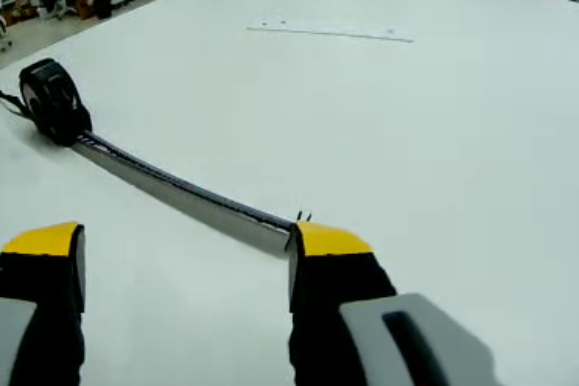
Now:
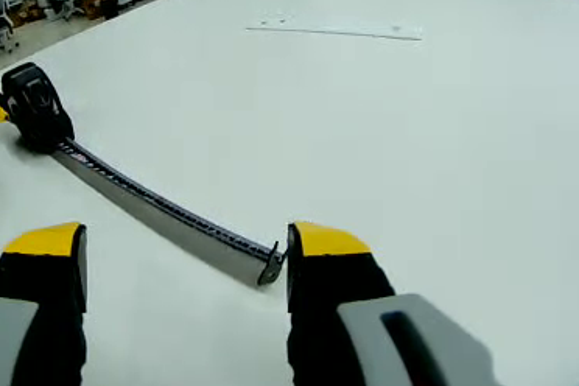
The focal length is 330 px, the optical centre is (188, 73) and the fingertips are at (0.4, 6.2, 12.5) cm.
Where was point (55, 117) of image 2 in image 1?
[74, 111]
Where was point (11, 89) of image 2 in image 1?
[31, 84]
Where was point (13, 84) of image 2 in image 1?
[33, 79]
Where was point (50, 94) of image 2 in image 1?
[70, 88]
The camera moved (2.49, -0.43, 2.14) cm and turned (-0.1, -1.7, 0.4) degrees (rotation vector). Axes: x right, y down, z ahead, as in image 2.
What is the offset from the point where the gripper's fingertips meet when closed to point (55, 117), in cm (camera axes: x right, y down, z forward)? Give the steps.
In image 1: (74, 111)
Lens distortion: too large to triangulate
Depth by eye ≈ 31.3 cm
Right of the camera ≈ -13.5 cm
Down from the camera ≈ 4.4 cm
From the fingertips = (right, down, depth) - fingertips = (-13.5, 4.4, 31.3) - (0.4, 6.2, 12.5) = (-13.9, -1.8, 18.8) cm
If I closed now, would that point be between the fingertips? no
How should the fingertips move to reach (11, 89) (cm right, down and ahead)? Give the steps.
In image 1: (31, 84)
Lens distortion: too large to triangulate
Depth by eye ≈ 30.6 cm
Right of the camera ≈ -18.3 cm
Down from the camera ≈ 1.6 cm
From the fingertips = (right, down, depth) - fingertips = (-18.3, 1.6, 30.6) - (0.4, 6.2, 12.5) = (-18.7, -4.6, 18.1) cm
If I closed now, would that point be between the fingertips? no
